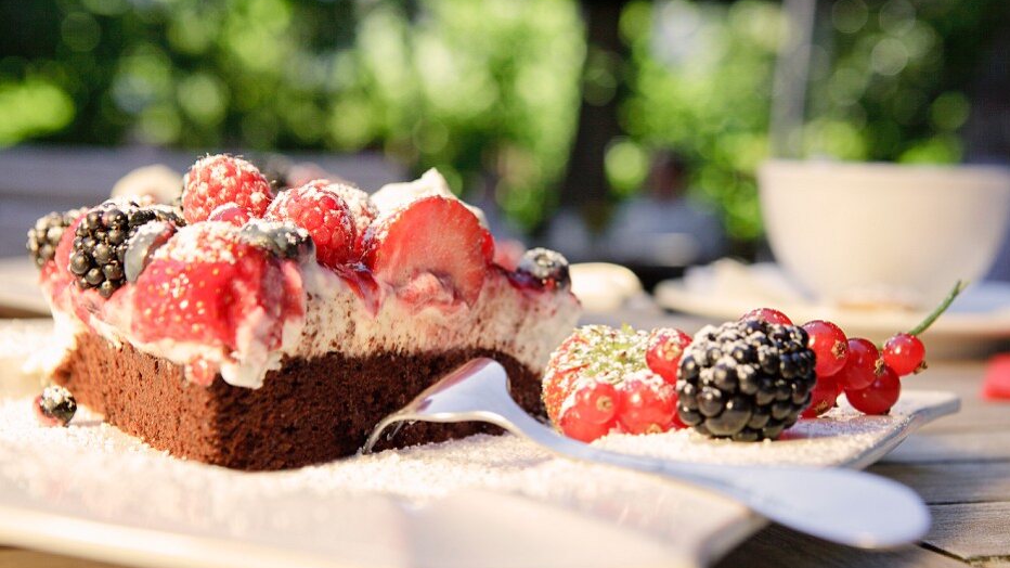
camera-to-surface at (345, 350) distance (cm): 41.7
the white cup distance from lens (cm): 63.9
measured depth of the slice of berry cake at (286, 312) (cm): 39.3
closer to camera (the surface at (798, 498) vs the surface at (243, 317)): surface at (798, 498)
the surface at (102, 396) depth from viewpoint (cm): 43.8
